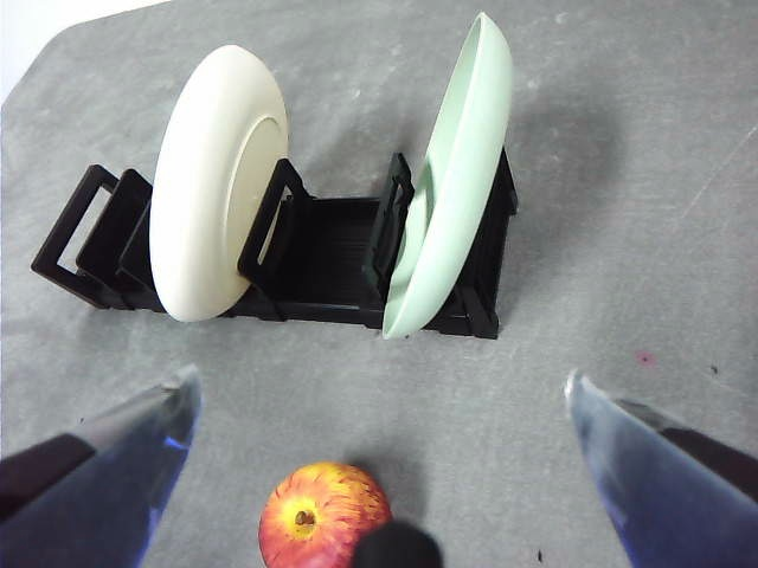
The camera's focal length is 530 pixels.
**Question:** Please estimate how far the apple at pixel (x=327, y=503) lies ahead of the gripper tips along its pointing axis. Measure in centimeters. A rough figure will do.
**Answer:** Approx. 11 cm.

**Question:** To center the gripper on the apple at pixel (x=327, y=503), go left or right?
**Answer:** Left.

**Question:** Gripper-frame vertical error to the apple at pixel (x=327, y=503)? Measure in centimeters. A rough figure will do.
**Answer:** 14 cm down.

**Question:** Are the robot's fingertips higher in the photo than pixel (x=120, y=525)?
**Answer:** Yes.

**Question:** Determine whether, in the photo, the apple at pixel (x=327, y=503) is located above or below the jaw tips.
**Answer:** Below.

